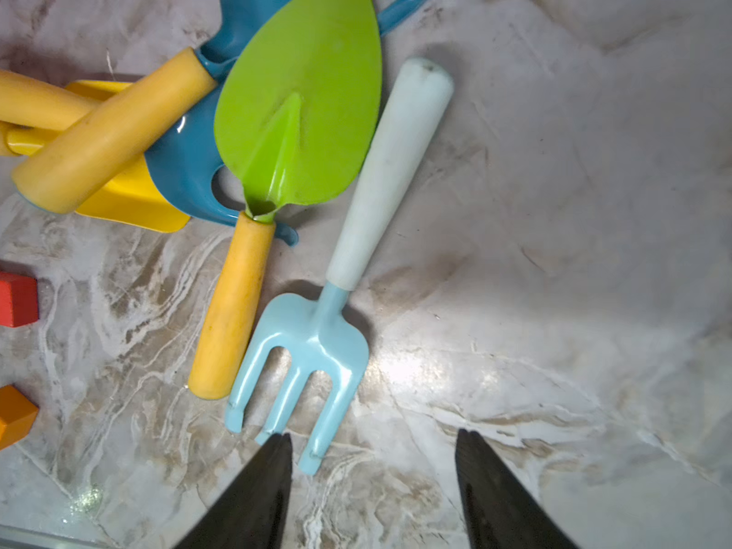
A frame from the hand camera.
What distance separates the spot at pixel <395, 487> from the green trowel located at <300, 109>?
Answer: Straight-line distance, the spot at pixel <395, 487> to the green trowel located at <300, 109>: 7.8 inches.
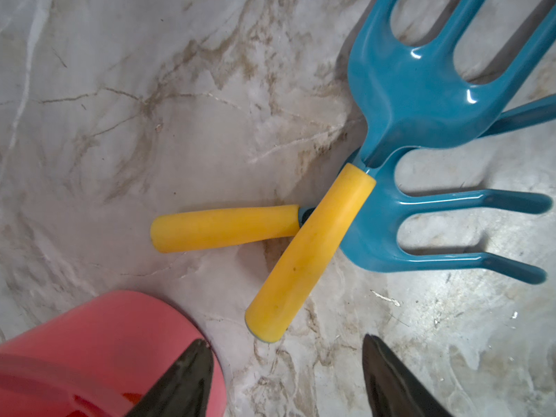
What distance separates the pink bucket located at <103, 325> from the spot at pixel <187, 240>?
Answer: Straight-line distance, the pink bucket located at <103, 325> to the spot at pixel <187, 240>: 3.3 inches.
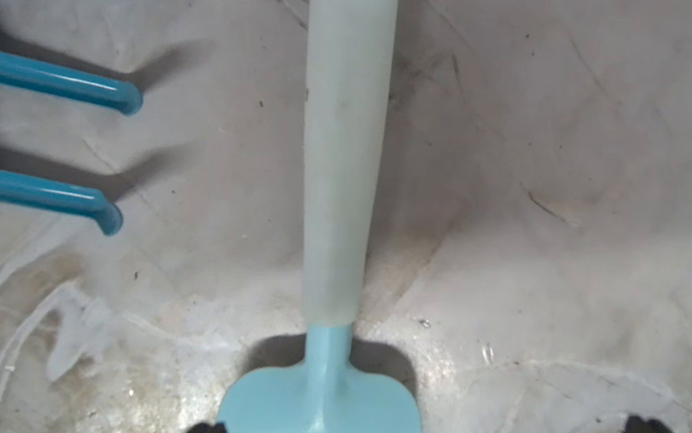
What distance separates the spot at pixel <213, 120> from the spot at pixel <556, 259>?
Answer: Straight-line distance, the spot at pixel <213, 120> to the spot at pixel <556, 259>: 4.7 inches.
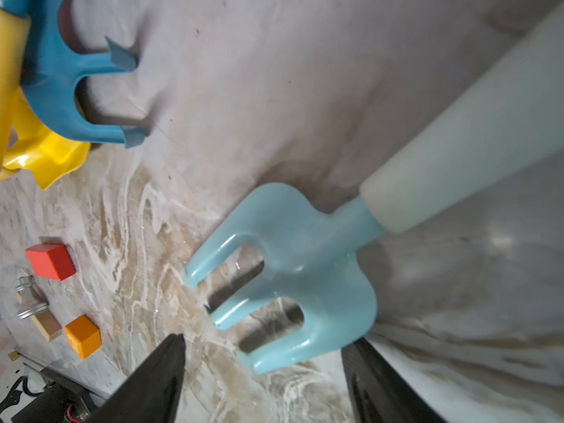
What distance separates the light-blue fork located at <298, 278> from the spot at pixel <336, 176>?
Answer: Straight-line distance, the light-blue fork located at <298, 278> to the spot at pixel <336, 176>: 1.6 inches.
